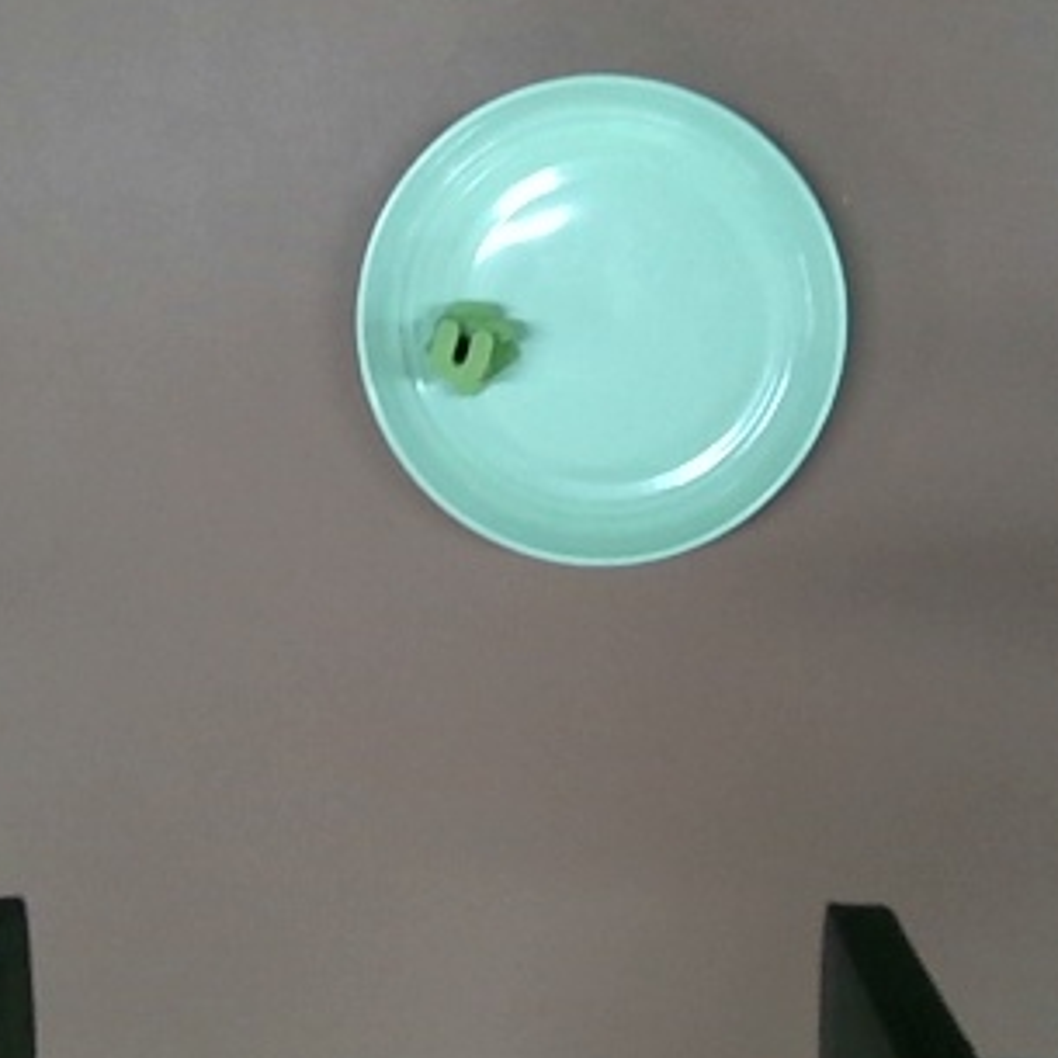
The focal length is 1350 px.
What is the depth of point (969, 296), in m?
0.55
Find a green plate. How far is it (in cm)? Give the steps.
Pixel: (695, 248)
Edge pixels: (359, 322), (848, 322)
Span in the image = 848 - 359 = 489 px
Real span ≈ 20.0 cm
Distance from the camera = focal length × real span / span in the image = 1350 × 20.0 / 489 = 55.2 cm
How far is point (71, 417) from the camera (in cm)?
61.2
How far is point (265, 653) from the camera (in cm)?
62.1
